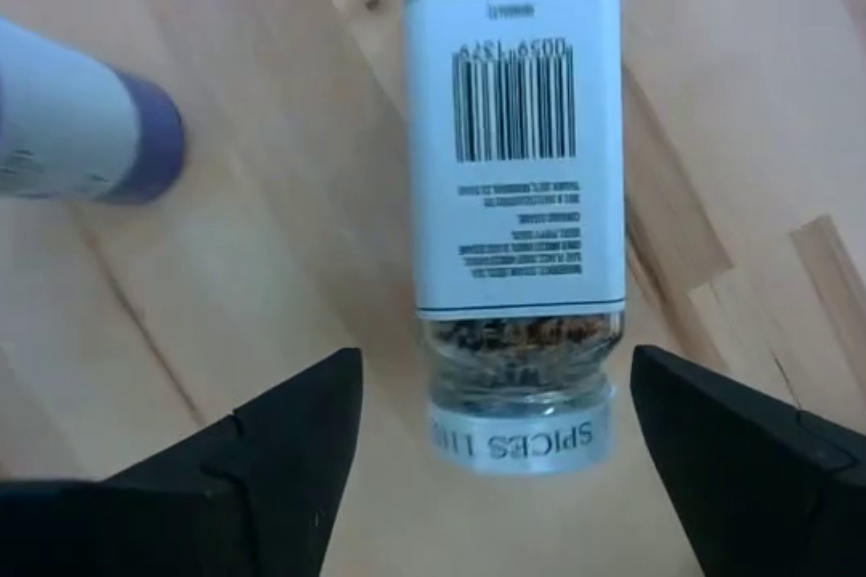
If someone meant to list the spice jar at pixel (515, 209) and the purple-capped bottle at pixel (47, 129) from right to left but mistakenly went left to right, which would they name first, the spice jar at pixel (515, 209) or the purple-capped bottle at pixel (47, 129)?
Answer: the purple-capped bottle
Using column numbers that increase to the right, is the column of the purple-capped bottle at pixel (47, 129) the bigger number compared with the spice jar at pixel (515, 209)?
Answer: no
